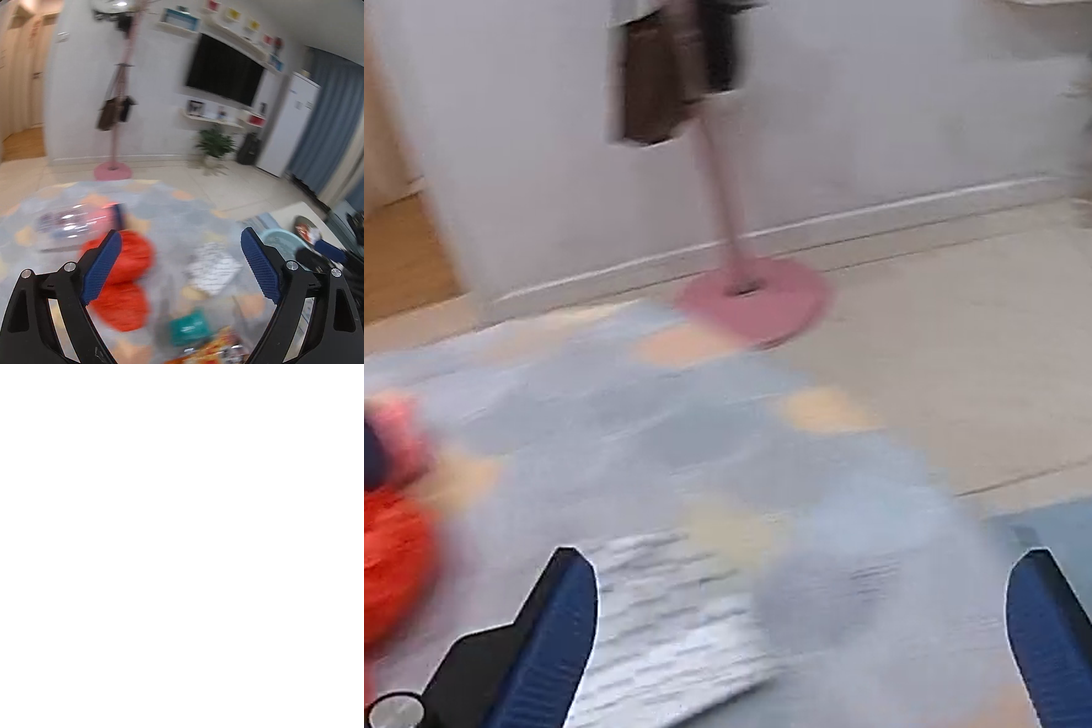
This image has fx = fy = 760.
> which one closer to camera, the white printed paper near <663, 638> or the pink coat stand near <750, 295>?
The white printed paper
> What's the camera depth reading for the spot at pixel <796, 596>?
25.3cm
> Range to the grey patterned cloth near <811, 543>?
27.0cm
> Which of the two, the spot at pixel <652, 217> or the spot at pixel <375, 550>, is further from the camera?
The spot at pixel <652, 217>
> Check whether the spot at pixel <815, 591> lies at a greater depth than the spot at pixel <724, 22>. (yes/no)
No
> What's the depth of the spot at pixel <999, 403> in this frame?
132.5cm
